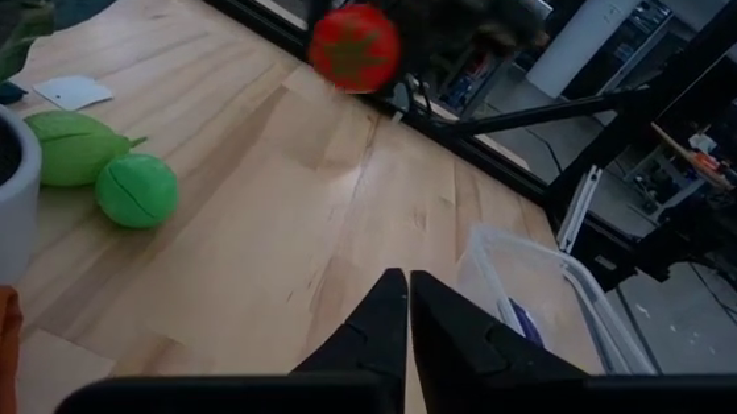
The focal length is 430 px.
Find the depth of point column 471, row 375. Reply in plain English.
In this image, the depth of point column 471, row 375 is roughly 2.4 in.
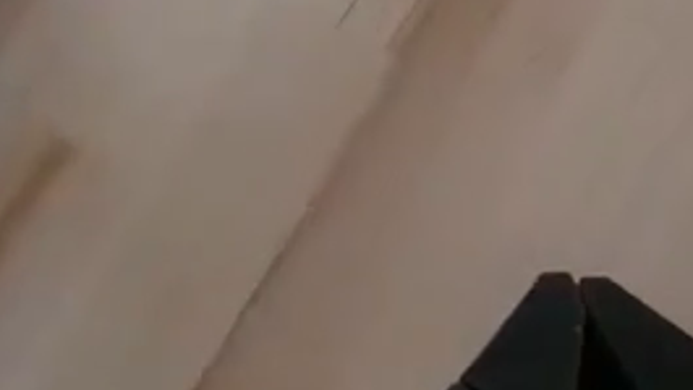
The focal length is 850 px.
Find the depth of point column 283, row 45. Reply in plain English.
In this image, the depth of point column 283, row 45 is roughly 10.0 in.
